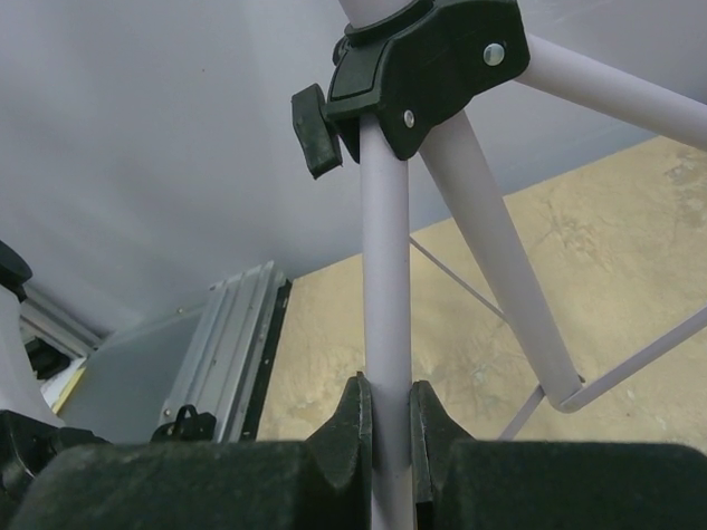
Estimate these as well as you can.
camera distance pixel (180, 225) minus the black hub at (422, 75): 43 centimeters
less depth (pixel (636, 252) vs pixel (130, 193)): pixel (636, 252)
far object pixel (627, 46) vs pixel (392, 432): pixel (627, 46)
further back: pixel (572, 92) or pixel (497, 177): pixel (497, 177)
